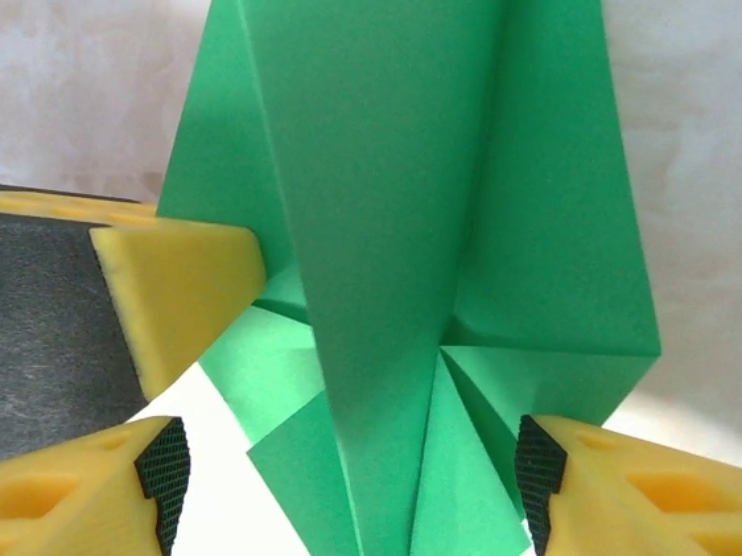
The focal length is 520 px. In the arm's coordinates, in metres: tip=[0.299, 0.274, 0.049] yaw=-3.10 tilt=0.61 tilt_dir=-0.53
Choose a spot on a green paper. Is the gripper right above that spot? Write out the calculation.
Green paper: pixel (465, 517)
Spot straight below the gripper: (394, 405)
Offset right in the picture: about 0.014 m
Offset up in the picture: about -0.025 m
Picture right, in the arm's axes = (cos(yaw), sin(yaw)) = (cos(-3.10), sin(-3.10)) = (-0.999, -0.042)
Picture up, in the arm's axes = (-sin(yaw), cos(yaw)) = (0.042, -0.999)
Move = offset right * picture right + offset up * picture up = 0.014 * (-0.999, -0.042) + (-0.025) * (0.042, -0.999) = (-0.015, 0.024) m
Goal = tip + move = (0.299, 0.274) + (-0.015, 0.024) = (0.284, 0.298) m
Length of the move = sqrt((-0.015)^2 + 0.024^2) = 0.028 m
Lined up (within 0.02 m)? 0.028 >= 0.02, so no
